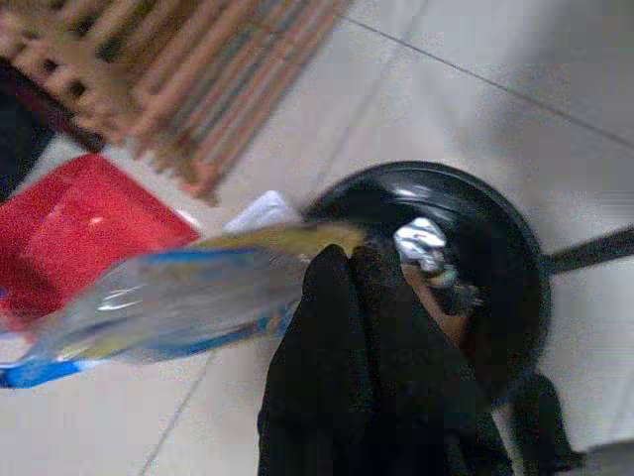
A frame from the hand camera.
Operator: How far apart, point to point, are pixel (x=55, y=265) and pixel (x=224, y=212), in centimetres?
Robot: Approximately 28.0 centimetres
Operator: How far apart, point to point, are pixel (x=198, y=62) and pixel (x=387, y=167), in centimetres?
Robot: Approximately 21.9 centimetres
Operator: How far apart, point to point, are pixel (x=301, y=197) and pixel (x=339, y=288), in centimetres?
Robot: Approximately 59.0 centimetres
